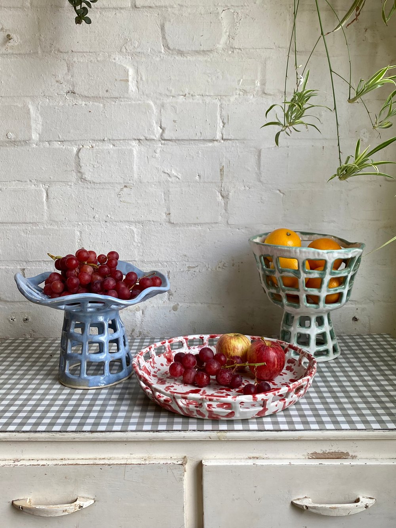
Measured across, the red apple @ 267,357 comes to 69 mm.
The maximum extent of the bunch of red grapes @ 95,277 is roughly 187 mm.
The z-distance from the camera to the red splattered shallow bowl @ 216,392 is 1166 mm.
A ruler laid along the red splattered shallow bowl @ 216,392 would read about 270 mm.
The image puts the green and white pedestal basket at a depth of 1281 mm.
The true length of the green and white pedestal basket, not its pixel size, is 234 mm.
